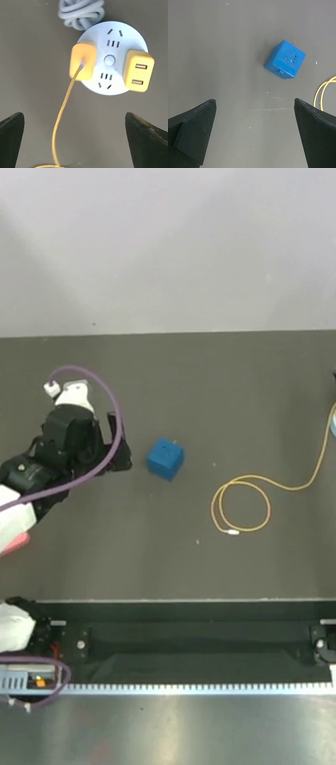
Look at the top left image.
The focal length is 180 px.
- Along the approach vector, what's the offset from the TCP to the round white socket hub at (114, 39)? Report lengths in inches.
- ~4.7 in
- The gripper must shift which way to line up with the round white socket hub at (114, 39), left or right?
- right
